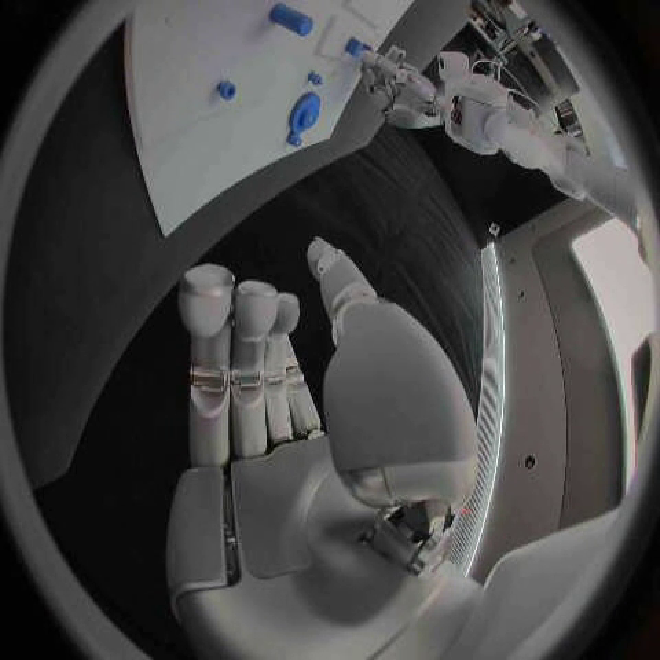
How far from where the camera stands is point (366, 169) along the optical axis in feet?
2.98

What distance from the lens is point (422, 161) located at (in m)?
1.29

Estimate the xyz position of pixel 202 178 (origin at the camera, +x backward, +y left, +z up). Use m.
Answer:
(-0.167, 0.146, 0.144)

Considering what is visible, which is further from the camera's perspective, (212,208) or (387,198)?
(387,198)

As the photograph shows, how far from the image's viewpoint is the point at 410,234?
976mm

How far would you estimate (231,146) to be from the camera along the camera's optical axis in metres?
0.17

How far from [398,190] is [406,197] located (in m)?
0.07

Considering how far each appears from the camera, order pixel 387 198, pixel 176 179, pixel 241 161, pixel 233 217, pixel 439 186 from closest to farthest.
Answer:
pixel 176 179 → pixel 241 161 → pixel 233 217 → pixel 387 198 → pixel 439 186

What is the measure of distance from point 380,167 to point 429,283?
65.9cm

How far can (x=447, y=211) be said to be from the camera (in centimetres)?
131.3

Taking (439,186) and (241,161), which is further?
(439,186)

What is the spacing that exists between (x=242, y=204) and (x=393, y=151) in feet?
4.43

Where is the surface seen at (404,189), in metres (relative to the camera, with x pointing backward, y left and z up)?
(-1.045, -0.537, 0.744)

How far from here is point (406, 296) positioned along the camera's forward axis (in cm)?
87.7

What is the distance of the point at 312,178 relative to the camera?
0.74 m

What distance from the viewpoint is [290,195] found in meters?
0.68

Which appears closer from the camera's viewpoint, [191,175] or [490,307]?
[191,175]

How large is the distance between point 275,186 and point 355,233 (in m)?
0.53

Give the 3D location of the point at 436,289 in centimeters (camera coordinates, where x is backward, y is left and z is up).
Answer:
(-101.2, -68.7, 19.0)

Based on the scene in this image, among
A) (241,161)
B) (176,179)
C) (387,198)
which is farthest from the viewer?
(387,198)

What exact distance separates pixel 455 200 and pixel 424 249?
1130 mm

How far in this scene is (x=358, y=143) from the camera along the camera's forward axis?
518mm

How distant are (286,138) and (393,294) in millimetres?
725
